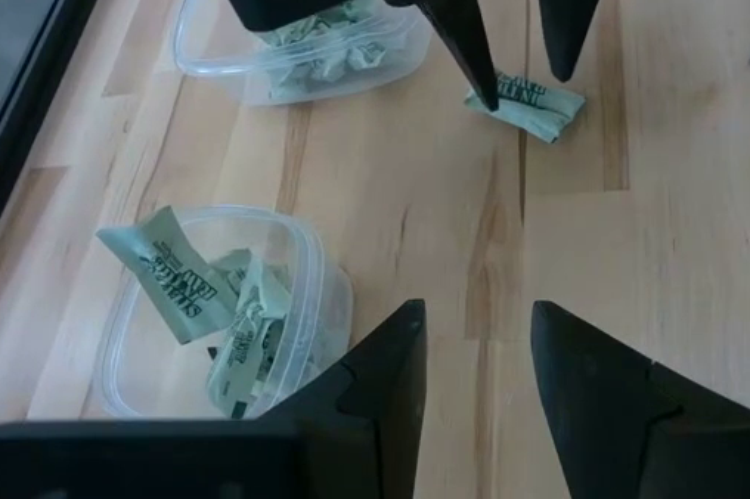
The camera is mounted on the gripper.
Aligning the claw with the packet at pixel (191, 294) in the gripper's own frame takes 106 millimeters to the left and 29 millimeters down.
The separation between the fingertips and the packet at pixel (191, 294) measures 130 millimeters.
